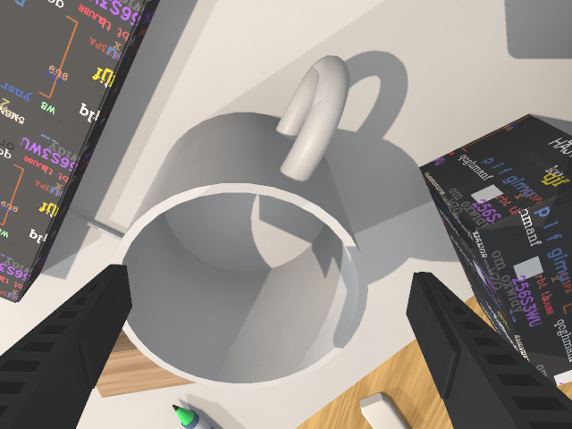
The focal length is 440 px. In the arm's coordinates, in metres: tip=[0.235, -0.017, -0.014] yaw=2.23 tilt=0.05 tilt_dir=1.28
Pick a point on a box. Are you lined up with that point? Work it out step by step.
Box: pixel (547, 245)
Spot straight below the gripper: (266, 185)
Offset right in the image ≈ 0.099 m
Offset up in the image ≈ 0.003 m
Image right, in the arm's axes = (cos(yaw), sin(yaw)) = (cos(2.23), sin(2.23)) = (-0.612, 0.790)
Image up, in the arm's axes = (-sin(yaw), cos(yaw)) = (-0.790, -0.612)
Move = offset right × image right + offset up × image up = 0.099 × (-0.612, 0.790) + 0.003 × (-0.790, -0.612) = (-0.063, 0.076) m
Target = tip + move = (0.235, -0.017) + (-0.063, 0.076) = (0.172, 0.059) m
Distance to move = √((-0.063)² + 0.076²) = 0.099 m
Lined up (within 0.02 m)? 0.099 ≥ 0.02, so no
